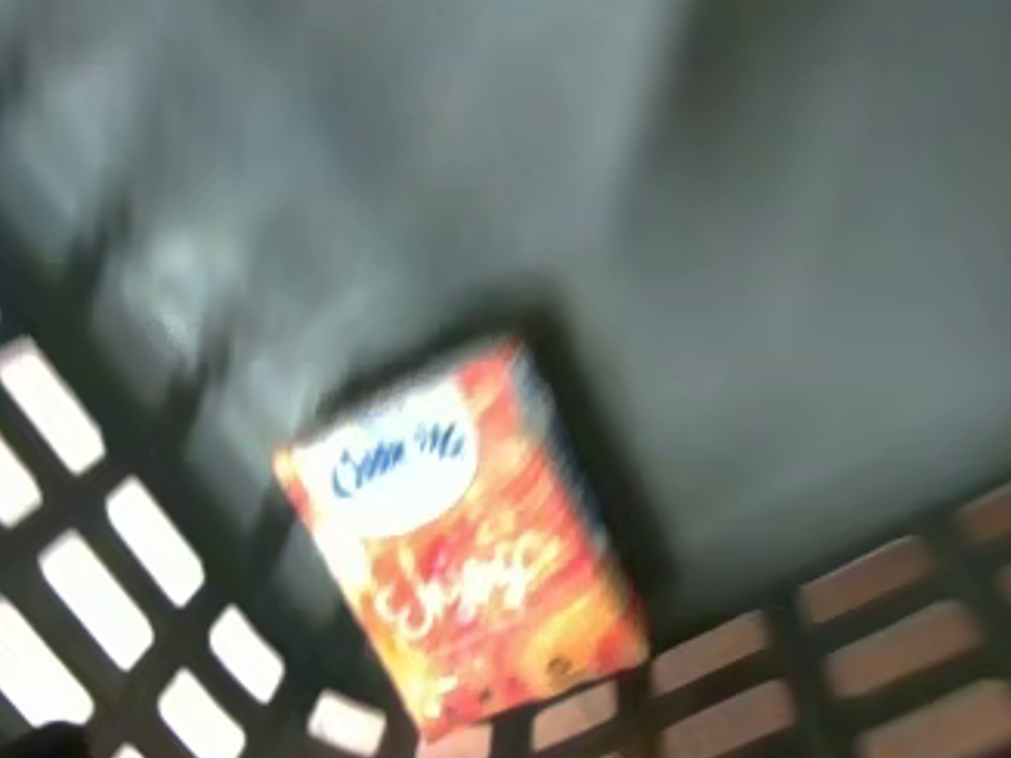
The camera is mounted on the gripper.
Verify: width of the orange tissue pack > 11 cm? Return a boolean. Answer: False
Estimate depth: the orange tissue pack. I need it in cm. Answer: 20.1
